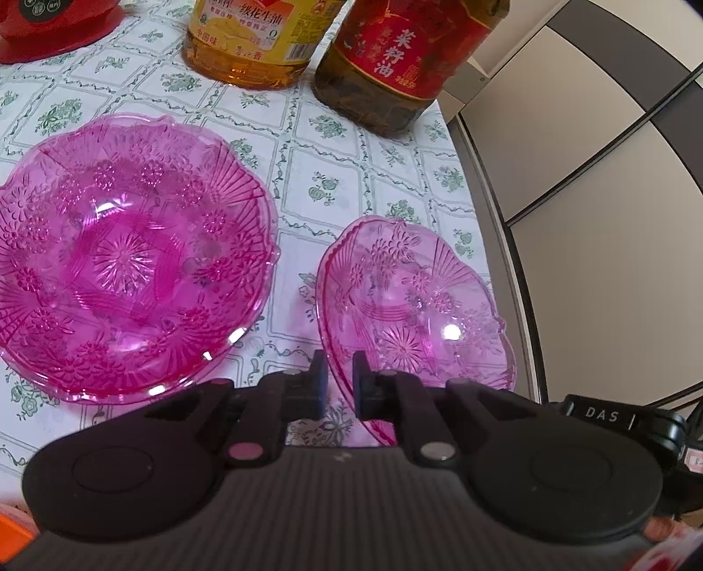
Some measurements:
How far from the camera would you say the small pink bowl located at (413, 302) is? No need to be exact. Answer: 241mm or so.
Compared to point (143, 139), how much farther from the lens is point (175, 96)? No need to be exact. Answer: It's 77mm deeper.
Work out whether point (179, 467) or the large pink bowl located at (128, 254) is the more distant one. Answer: Farther: the large pink bowl located at (128, 254)
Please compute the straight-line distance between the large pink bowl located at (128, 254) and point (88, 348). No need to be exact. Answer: That's roughly 67mm.
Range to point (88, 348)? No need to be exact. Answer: Somewhere near 130mm.
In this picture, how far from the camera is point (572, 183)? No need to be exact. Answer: The camera is 1000mm from point (572, 183).
